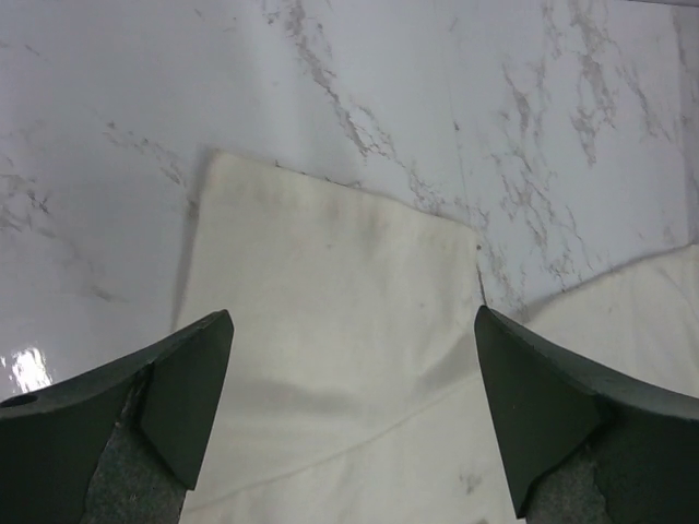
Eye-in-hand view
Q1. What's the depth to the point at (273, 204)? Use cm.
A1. Approx. 22.4 cm.

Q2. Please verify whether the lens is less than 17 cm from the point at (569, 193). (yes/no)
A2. No.

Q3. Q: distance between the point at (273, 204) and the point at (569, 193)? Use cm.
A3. Approx. 25.5 cm.

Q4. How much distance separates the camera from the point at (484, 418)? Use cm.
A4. Approx. 31.1 cm.

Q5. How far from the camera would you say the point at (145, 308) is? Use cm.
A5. Approx. 19.5 cm.

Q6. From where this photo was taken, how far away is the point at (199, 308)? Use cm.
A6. Approx. 20.7 cm.

